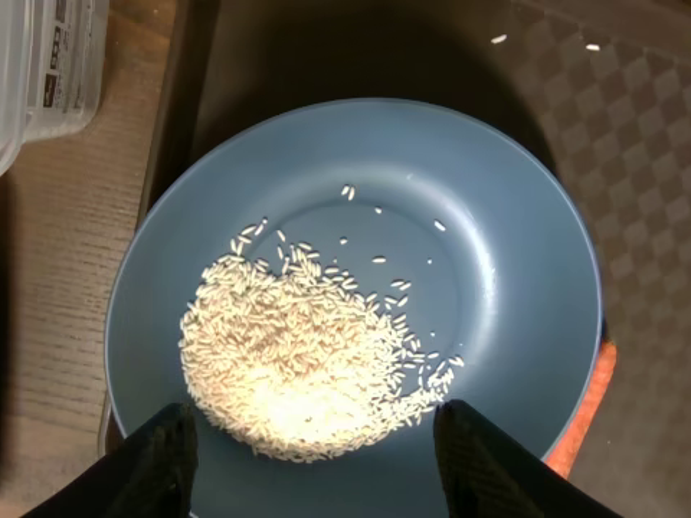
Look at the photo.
What's the distance to the surface at x=321, y=135 from the camera position? 17.7 cm
How far is the surface at x=113, y=474 from me, looking through this camera? 6.2 cm
How far does the surface at x=619, y=246 lie from the point of view of this shot? 25.2 cm
Does the surface at x=583, y=161 appear closer to the camera than the surface at x=220, y=105 in this picture? (yes/no) No
Would you say the surface at x=462, y=359 is behind the surface at x=527, y=455, depth-wise, from the camera's view? (yes/no) Yes
how far away is the surface at x=113, y=474 from the surface at x=583, y=161 24.0 cm
